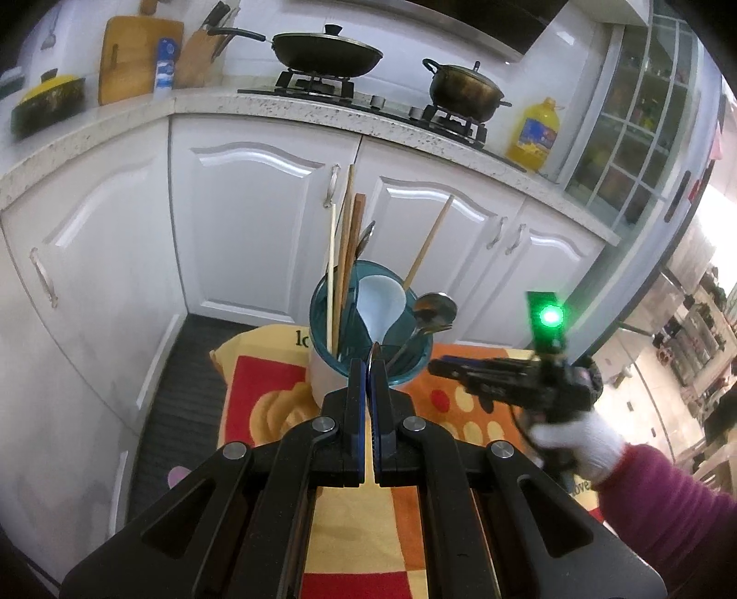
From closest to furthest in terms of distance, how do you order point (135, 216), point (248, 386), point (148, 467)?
1. point (248, 386)
2. point (135, 216)
3. point (148, 467)

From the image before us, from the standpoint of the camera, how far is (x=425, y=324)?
0.264 m

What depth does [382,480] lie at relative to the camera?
67 mm

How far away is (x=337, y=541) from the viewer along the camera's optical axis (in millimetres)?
202

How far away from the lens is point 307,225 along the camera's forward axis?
66.1cm

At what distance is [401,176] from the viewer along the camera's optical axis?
58.6cm

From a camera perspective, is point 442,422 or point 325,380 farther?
point 442,422

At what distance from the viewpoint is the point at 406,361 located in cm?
26.0

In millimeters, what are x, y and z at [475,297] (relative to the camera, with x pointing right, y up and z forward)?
(349, 15, 857)

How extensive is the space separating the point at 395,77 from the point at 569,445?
3.888 ft

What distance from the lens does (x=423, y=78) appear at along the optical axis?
2.733 ft

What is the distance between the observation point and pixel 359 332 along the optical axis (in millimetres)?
300

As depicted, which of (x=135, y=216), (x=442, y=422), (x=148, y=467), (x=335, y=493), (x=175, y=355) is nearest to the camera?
(x=335, y=493)

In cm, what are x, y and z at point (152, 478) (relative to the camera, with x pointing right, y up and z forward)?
(-55.6, -45.9, 47.7)

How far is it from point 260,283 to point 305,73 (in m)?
0.621

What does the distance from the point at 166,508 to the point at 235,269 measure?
2.566ft

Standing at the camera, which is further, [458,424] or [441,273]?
[441,273]

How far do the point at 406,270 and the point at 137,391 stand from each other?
80.3 cm

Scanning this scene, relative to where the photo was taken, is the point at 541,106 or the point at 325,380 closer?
the point at 325,380

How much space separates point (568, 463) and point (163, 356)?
932 mm

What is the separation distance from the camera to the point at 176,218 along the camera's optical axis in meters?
0.608

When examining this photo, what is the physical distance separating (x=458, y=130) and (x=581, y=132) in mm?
722

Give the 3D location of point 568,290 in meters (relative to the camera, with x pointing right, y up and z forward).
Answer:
(0.761, 0.043, 0.869)
